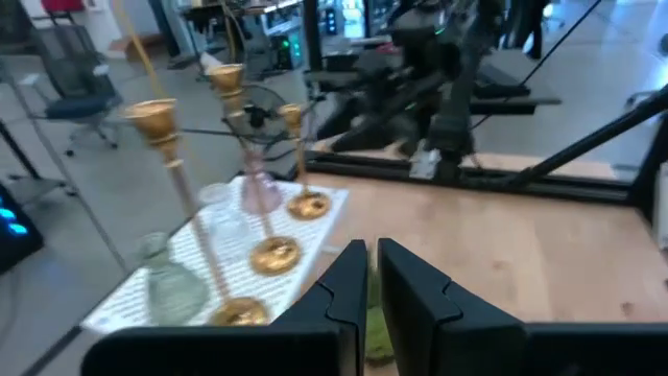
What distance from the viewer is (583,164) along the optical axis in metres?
0.785

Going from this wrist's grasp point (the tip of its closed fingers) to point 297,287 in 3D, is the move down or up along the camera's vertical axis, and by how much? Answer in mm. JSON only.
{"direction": "down", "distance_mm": 95}

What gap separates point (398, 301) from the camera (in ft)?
0.269

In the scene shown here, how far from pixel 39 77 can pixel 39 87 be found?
280 mm

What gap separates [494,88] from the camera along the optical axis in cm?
102.0

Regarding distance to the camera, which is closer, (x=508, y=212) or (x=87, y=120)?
(x=508, y=212)

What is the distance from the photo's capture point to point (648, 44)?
424.2cm

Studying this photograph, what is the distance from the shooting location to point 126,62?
5.645 metres

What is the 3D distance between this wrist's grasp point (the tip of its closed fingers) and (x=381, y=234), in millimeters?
560

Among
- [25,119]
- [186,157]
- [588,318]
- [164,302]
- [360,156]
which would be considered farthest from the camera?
[25,119]

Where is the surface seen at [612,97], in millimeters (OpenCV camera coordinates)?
(2541, -863, 3079)

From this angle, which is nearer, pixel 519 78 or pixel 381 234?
pixel 381 234

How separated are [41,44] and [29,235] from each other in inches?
76.96

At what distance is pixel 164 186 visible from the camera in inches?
99.19

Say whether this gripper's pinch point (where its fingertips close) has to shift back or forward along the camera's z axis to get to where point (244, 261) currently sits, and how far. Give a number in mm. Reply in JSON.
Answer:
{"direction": "forward", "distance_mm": 329}

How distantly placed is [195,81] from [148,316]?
194.22 inches

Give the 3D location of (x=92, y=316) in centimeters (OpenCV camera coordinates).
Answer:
(-28.0, 14.4, 38.4)

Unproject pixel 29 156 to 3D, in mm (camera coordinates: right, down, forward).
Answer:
(-2799, -321, 3050)

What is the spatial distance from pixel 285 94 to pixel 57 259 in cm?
265.4

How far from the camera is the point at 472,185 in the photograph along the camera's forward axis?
0.750 meters

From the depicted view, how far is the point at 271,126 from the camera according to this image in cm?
268.7

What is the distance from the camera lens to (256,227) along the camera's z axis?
0.494 meters

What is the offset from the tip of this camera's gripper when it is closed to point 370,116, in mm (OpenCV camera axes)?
(35, -120, 349)

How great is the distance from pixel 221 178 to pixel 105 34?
4.877 meters

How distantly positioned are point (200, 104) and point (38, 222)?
6.906 ft

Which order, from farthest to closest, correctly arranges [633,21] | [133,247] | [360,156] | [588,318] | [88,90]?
[633,21]
[88,90]
[133,247]
[360,156]
[588,318]
